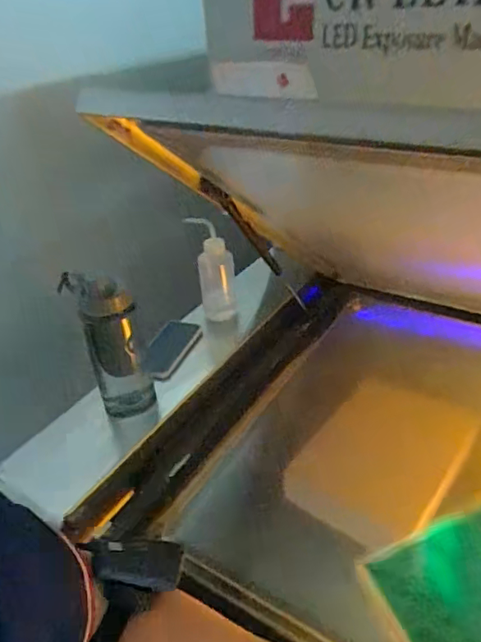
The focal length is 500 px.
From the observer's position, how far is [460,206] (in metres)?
1.09

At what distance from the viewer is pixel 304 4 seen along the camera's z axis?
2.684ft

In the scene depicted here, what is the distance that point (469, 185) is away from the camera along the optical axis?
0.99 metres

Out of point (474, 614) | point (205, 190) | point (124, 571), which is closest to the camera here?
point (124, 571)

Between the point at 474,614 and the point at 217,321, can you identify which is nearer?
the point at 474,614

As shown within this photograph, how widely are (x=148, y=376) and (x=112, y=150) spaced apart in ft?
1.38

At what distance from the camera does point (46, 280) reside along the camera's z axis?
0.77 m

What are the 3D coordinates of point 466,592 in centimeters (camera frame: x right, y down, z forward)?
(26.8, 32.2, 59.4)

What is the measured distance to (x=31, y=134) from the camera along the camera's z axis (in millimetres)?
950

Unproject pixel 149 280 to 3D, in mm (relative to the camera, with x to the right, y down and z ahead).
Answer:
(-221, -99, 1222)

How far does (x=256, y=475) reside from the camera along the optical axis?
2.928ft

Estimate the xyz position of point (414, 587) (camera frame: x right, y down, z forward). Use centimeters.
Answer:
(21.6, 32.9, 61.9)

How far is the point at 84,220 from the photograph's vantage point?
44.50 inches

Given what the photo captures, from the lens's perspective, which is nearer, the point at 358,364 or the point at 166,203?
the point at 166,203

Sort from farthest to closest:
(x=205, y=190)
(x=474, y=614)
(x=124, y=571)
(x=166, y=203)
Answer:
(x=166, y=203) → (x=205, y=190) → (x=474, y=614) → (x=124, y=571)

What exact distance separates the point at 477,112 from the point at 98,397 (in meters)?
0.76

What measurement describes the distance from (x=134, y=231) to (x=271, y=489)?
61.8 cm

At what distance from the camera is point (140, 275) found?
3.998ft

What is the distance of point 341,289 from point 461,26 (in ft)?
2.02

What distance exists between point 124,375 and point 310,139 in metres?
0.61

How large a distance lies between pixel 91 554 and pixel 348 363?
908 mm

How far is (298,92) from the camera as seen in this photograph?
0.91m

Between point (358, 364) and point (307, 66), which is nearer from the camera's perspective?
point (307, 66)
